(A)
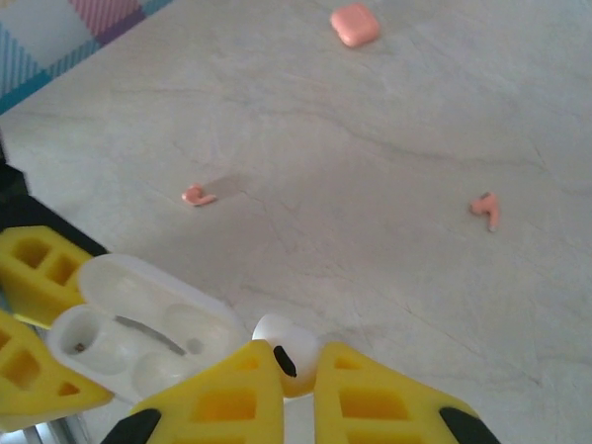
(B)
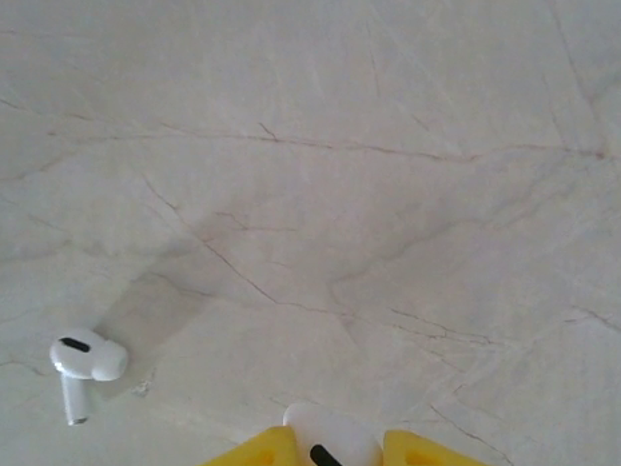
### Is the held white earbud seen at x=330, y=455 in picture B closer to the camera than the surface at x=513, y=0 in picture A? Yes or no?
yes

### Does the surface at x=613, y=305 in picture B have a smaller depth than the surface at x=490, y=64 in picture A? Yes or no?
yes

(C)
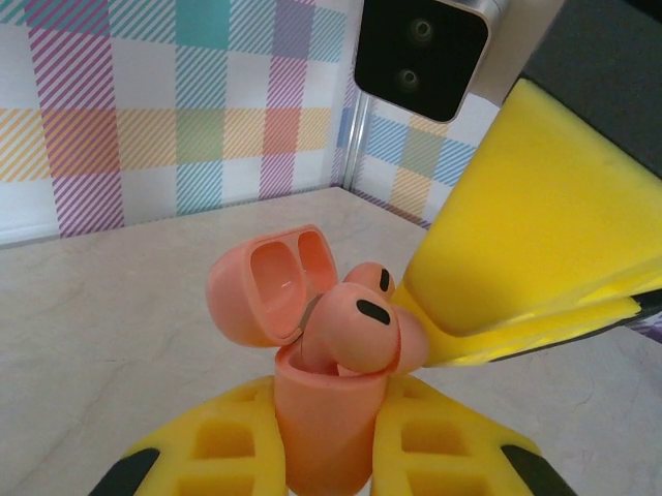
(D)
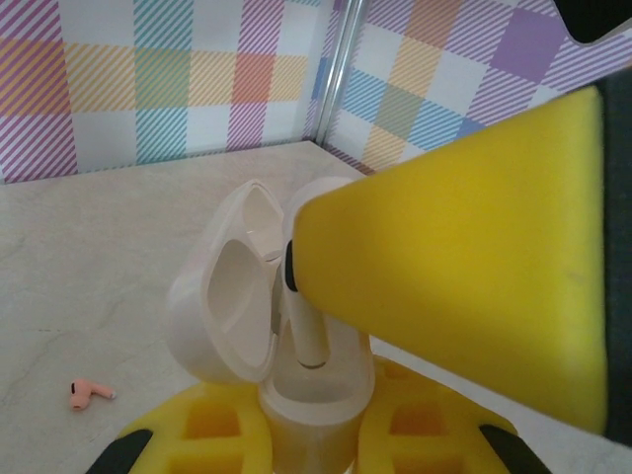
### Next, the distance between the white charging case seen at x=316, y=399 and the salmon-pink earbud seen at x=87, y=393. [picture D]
approx. 29.0 cm

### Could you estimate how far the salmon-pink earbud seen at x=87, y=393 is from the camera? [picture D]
approx. 29.0 cm

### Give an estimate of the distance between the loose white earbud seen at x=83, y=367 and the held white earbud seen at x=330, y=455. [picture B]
approx. 11.1 cm

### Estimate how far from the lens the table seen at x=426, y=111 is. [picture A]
approx. 39.6 cm

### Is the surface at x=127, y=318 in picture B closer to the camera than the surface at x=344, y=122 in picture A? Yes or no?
yes

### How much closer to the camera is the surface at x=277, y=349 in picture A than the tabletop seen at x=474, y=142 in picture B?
6.8 cm

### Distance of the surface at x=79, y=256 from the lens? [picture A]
approx. 14.2 cm

